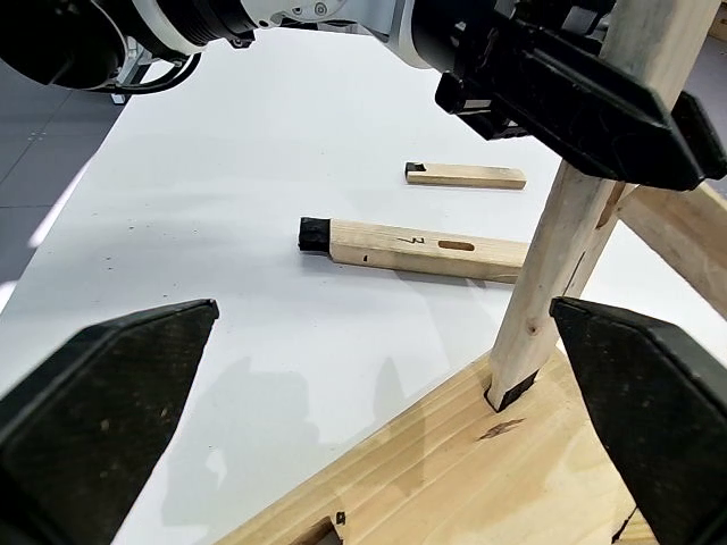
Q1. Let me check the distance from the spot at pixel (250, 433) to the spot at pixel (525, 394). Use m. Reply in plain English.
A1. The distance of the spot at pixel (250, 433) from the spot at pixel (525, 394) is about 0.170 m.

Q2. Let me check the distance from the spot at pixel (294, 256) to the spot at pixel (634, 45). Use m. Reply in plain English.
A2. The distance of the spot at pixel (294, 256) from the spot at pixel (634, 45) is about 0.251 m.

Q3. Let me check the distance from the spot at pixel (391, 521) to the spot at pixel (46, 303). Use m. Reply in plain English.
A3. The distance of the spot at pixel (391, 521) from the spot at pixel (46, 303) is about 0.277 m.

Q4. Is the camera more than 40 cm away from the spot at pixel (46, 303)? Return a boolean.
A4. False

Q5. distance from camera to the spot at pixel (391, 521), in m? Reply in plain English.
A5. From the viewpoint of this photo, the spot at pixel (391, 521) is 0.171 m away.

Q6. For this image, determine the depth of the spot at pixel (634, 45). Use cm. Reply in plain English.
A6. The camera sees the spot at pixel (634, 45) at a depth of 9.7 cm.

